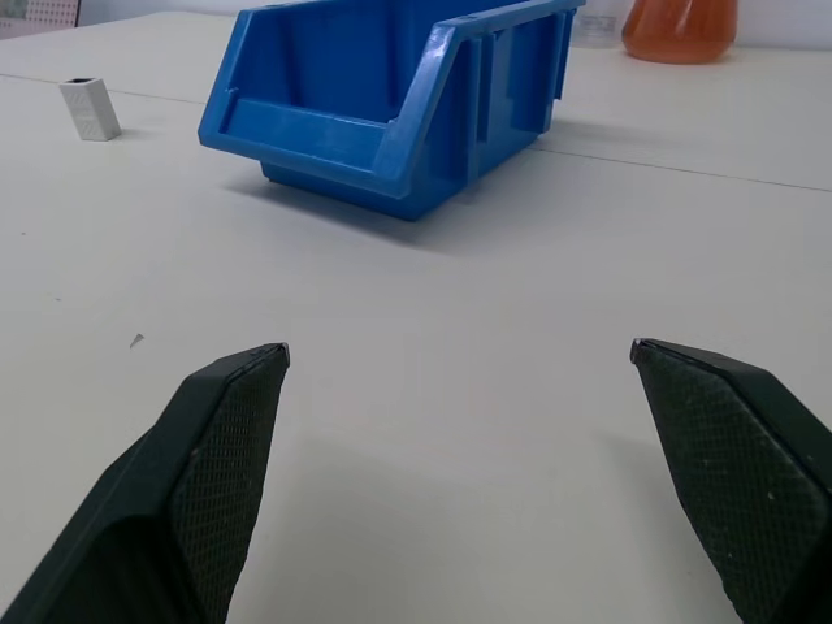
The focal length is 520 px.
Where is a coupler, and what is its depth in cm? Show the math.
Pixel: (90, 108)
Edges: (72, 116), (111, 102)
Size in pixels = √((111 - 72)² + (116 - 102)²) = 41 px
True size ≈ 2.5 cm
Distance = focal length × true size / size in pixels = 520 × 2.5 / 41 = 31.7 cm
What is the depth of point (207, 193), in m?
0.264
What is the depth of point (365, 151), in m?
0.199
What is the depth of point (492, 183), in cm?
26.6
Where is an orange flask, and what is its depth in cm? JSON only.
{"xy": [679, 26], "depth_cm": 46.4}
